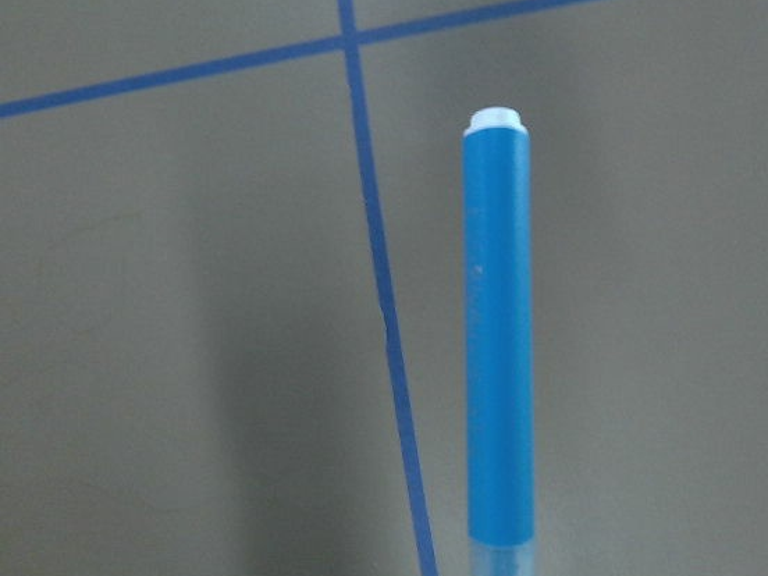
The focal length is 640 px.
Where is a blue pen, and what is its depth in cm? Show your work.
Pixel: (496, 138)
Endpoints: (468, 363), (530, 362)
Size in pixels = sqrt((530 - 468)^2 + (363 - 362)^2) = 62 px
Real size: about 1.4 cm
Distance from the camera = focal length * real size / size in pixels = 640 * 1.4 / 62 = 14.5 cm
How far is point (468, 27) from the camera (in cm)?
41.5
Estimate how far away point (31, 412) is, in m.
0.42
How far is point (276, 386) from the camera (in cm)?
41.5
